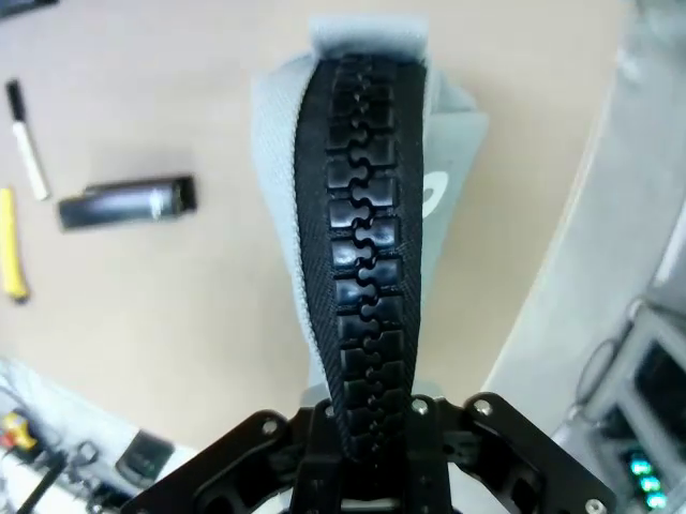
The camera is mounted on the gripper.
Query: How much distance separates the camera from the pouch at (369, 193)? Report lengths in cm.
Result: The camera is 7.2 centimeters from the pouch at (369, 193).
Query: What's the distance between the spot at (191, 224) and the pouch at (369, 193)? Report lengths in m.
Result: Close to 0.265 meters.
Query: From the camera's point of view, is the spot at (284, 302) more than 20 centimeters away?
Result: Yes
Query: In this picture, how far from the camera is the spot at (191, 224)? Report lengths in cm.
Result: About 30.2 centimeters.
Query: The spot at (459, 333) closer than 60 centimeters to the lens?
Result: Yes
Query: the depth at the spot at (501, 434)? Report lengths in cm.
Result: Somewhere near 8.9 centimeters.
